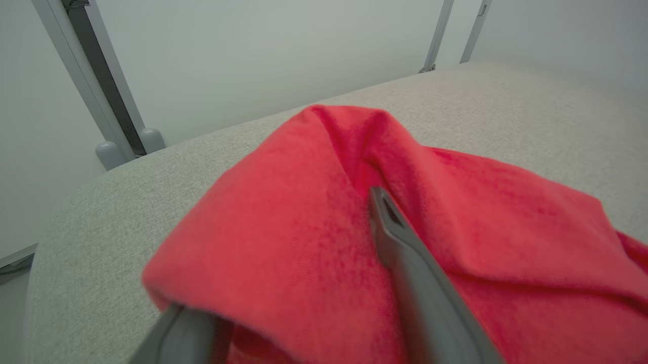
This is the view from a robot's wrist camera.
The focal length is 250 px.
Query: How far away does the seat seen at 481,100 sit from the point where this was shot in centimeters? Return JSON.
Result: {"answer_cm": 38.0}
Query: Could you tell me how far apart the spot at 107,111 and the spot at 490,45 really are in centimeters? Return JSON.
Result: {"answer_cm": 116.2}
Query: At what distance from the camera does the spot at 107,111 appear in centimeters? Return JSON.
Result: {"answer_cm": 45.3}
